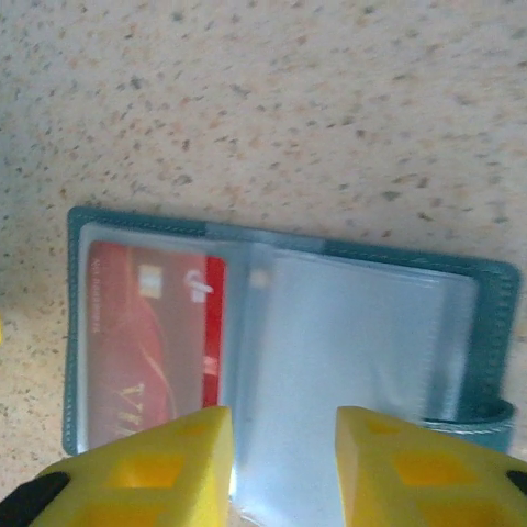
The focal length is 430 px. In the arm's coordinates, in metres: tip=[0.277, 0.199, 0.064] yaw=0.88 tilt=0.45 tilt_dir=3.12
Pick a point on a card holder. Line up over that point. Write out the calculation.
Card holder: at (484, 329)
Where the gripper would land: (323, 361)
Gap right in the image: about 0.047 m
Gap up in the image: about 0.012 m
Image right, in the arm's axes = (cos(yaw), sin(yaw)) = (cos(0.88), sin(0.88)) = (0.637, 0.771)
Image up, in the arm's axes = (-sin(yaw), cos(yaw)) = (-0.771, 0.637)
Move = gap right * image right + gap up * image up = 0.047 * (0.637, 0.771) + 0.012 * (-0.771, 0.637) = (0.021, 0.044) m
New position = tip + move = (0.277, 0.199) + (0.021, 0.044) = (0.298, 0.243) m
Distance to move = sqrt(0.021^2 + 0.044^2) = 0.049 m
Lined up before the move (within 0.02 m)? 0.049 >= 0.02, so no
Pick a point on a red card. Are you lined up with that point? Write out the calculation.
Red card: at (149, 340)
Where the gripper would land: (323, 361)
Gap right in the image: about -0.058 m
Gap up in the image: about 0.005 m
Image right, in the arm's axes = (cos(yaw), sin(yaw)) = (cos(0.88), sin(0.88)) = (0.637, 0.771)
Image up, in the arm's axes = (-sin(yaw), cos(yaw)) = (-0.771, 0.637)
Move = gap right * image right + gap up * image up = -0.058 * (0.637, 0.771) + 0.005 * (-0.771, 0.637) = (-0.041, -0.042) m
New position = tip + move = (0.277, 0.199) + (-0.041, -0.042) = (0.236, 0.157) m
Distance to move = sqrt((-0.041)^2 + (-0.042)^2) = 0.059 m
Lined up (within 0.02 m)? 0.059 >= 0.02, so no
